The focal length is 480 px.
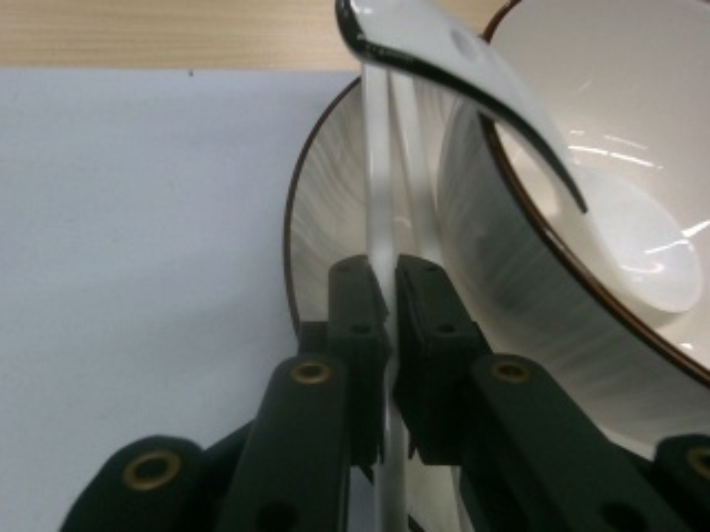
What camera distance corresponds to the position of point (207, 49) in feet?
0.70

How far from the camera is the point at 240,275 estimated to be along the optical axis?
14.1 centimetres

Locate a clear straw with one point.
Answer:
[378,167]

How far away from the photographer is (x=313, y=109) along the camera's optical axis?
17.8 centimetres

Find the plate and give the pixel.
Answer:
(316, 222)

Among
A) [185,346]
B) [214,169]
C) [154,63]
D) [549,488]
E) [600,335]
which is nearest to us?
[549,488]

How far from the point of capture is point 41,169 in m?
0.14

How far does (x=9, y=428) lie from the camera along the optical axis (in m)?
0.11

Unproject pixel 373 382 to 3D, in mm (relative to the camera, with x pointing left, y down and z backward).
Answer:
(-3, 18, -76)

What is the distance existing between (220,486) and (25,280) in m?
0.10

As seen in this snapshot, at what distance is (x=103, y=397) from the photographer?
0.383ft

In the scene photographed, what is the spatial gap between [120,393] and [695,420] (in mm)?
119

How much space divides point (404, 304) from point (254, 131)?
10.6 cm

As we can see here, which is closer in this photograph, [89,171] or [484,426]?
[484,426]

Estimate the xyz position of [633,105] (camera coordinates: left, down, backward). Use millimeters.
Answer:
(-80, -46, -140)

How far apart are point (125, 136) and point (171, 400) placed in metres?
0.09

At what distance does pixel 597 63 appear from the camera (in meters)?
0.13

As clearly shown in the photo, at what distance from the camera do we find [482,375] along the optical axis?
69 mm
